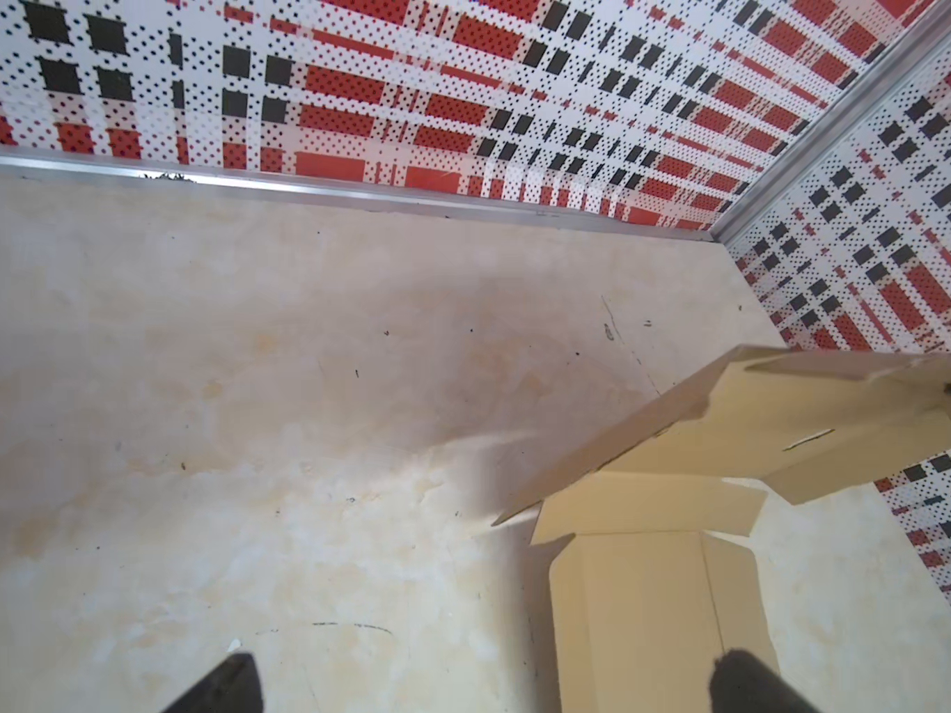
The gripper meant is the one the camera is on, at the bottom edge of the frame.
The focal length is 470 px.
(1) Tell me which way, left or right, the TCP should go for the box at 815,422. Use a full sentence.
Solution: To bring the tool in line with the box at 815,422, nudge it right.
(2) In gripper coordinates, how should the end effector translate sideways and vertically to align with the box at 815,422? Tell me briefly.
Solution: Shift 0.195m right and 0.041m down.
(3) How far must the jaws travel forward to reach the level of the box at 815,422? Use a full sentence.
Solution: Along where the gripper points, the separation between its tips and the box at 815,422 is 0.182m.
